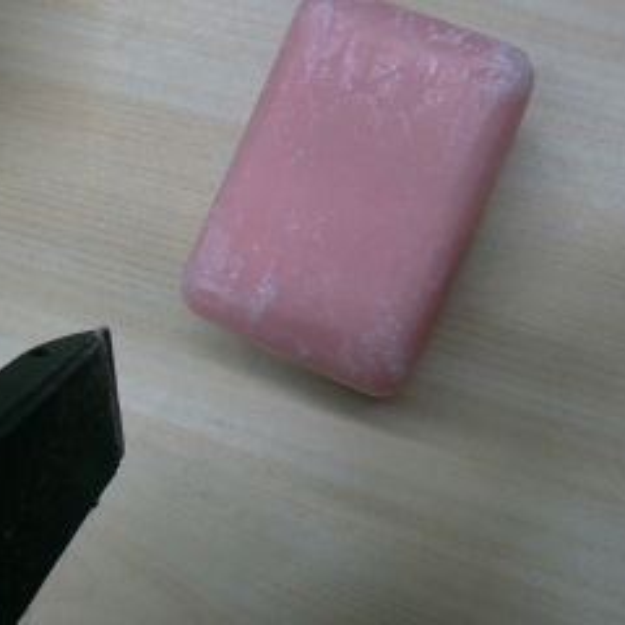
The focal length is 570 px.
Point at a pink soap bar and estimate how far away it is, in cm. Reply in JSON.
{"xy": [386, 115], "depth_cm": 11.4}
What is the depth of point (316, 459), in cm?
14.4
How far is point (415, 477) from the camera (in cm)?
14.0
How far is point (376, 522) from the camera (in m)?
0.141
